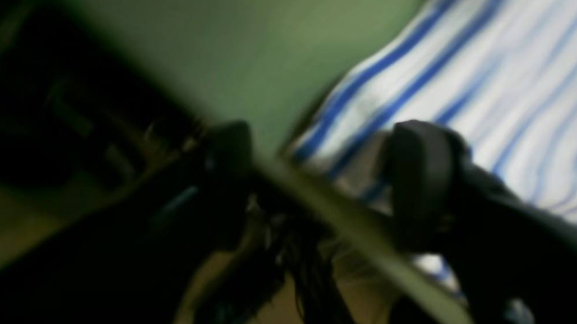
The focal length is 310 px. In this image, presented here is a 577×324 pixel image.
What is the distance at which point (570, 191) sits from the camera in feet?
0.481

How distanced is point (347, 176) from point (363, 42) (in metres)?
0.056

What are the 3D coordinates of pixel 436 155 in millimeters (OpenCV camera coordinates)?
(39, -2, 77)

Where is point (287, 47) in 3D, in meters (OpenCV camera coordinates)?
(0.000, -0.045, 0.122)

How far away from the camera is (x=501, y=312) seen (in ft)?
0.209

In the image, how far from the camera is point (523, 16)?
131 mm

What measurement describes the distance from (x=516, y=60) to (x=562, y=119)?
4.1cm

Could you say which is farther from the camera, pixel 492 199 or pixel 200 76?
pixel 200 76

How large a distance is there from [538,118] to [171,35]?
16.7 centimetres

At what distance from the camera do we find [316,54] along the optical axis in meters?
0.124

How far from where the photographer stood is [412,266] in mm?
143

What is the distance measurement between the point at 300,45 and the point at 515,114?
0.350 feet

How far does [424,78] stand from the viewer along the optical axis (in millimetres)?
130

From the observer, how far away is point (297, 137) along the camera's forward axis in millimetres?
128

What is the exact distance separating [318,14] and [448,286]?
137 millimetres

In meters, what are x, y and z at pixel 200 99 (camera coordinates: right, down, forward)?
(-0.033, -0.024, 0.122)

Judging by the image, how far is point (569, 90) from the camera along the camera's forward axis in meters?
0.139

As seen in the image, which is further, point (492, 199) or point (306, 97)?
point (306, 97)

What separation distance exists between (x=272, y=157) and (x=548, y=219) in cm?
9.3

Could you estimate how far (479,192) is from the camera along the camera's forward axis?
2.73 inches
